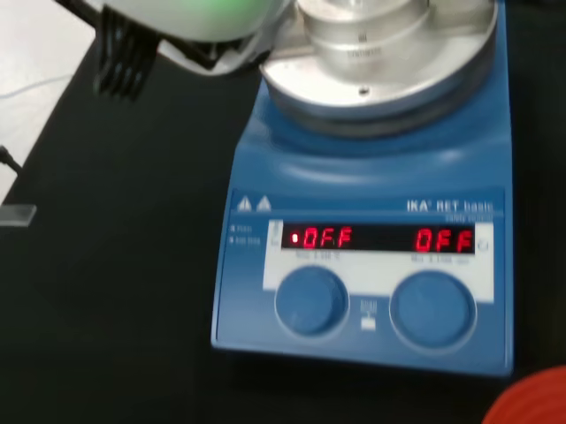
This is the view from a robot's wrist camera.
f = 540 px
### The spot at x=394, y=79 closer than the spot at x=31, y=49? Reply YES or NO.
YES.

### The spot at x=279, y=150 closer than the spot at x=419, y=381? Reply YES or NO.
NO.

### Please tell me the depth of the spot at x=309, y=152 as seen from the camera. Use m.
0.327

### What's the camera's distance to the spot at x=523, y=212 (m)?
0.315

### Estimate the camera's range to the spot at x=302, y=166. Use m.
0.324

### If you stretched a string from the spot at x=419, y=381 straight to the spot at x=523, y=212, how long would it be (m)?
0.115

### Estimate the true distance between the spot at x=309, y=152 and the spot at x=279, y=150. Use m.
0.020

